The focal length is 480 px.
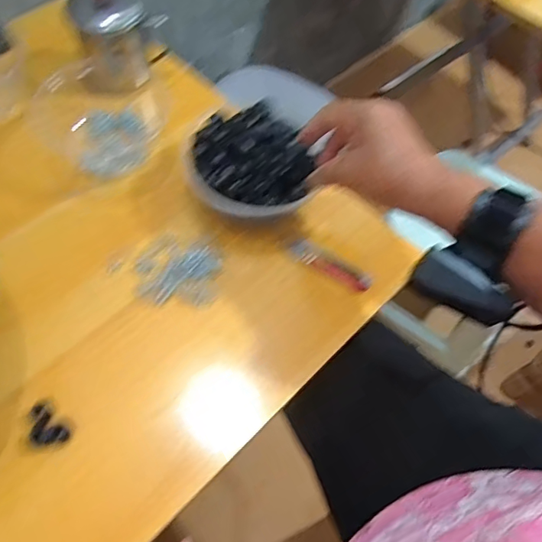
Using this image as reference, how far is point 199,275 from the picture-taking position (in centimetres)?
45.4

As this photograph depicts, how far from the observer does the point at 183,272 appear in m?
0.451

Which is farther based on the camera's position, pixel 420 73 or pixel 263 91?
pixel 420 73

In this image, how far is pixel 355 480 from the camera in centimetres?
43.6

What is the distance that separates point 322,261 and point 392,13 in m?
0.888

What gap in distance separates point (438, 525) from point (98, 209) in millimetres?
412

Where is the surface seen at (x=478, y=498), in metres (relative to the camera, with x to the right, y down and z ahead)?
(0.133, 0.146, 0.312)

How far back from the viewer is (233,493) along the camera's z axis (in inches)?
33.25

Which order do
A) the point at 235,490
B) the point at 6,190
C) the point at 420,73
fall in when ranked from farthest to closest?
the point at 420,73 → the point at 235,490 → the point at 6,190

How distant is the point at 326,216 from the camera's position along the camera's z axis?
49.1cm

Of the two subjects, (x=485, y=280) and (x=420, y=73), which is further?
(x=420, y=73)

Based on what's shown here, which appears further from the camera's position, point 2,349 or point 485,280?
point 2,349

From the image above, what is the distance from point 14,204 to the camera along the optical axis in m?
0.478

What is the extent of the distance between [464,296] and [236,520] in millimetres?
668

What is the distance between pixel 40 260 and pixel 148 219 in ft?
0.366

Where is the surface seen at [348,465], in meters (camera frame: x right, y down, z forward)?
(0.070, 0.177, 0.441)

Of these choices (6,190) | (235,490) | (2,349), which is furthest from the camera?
(235,490)

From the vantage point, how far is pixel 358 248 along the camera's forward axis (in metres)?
0.492

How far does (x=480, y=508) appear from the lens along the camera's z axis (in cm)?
29.1

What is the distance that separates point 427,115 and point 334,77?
0.274 meters

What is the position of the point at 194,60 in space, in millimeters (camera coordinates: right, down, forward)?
(-139, -383, 878)

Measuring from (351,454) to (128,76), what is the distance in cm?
47.0

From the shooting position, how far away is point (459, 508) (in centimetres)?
30.5
